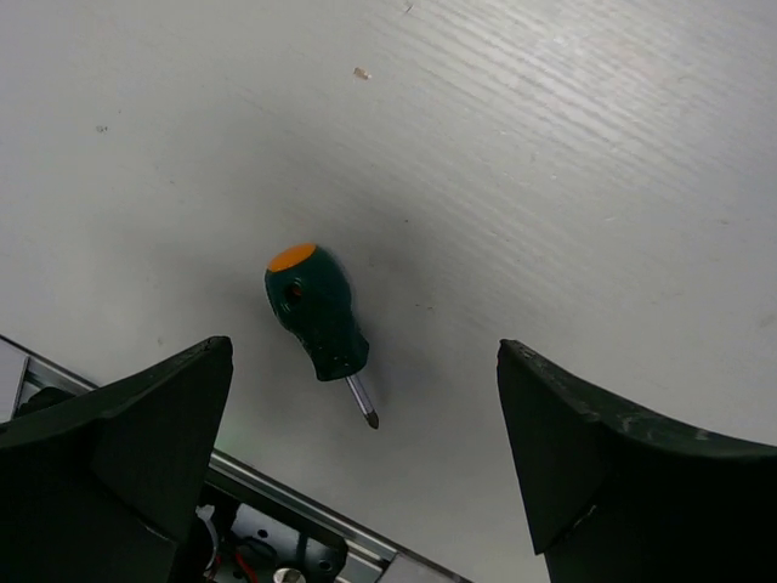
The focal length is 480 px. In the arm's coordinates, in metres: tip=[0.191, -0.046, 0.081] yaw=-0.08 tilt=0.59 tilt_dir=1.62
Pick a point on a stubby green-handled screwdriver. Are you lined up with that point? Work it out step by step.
Stubby green-handled screwdriver: pixel (308, 292)
Where the gripper would land: (383, 284)
Gap right in the picture ≈ -0.027 m
Gap up in the picture ≈ 0.005 m
Picture right, in the arm's axes = (cos(yaw), sin(yaw)) = (cos(-0.08), sin(-0.08)) = (0.997, -0.080)
Picture up, in the arm's axes = (-sin(yaw), cos(yaw)) = (0.080, 0.997)
Move = gap right × picture right + gap up × picture up = -0.027 × (0.997, -0.080) + 0.005 × (0.080, 0.997) = (-0.027, 0.007) m
Goal = tip + move = (0.191, -0.046) + (-0.027, 0.007) = (0.164, -0.039) m
Distance to move = √((-0.027)² + 0.007²) = 0.028 m
Lined up (within 0.02 m)? 0.028 ≥ 0.02, so no
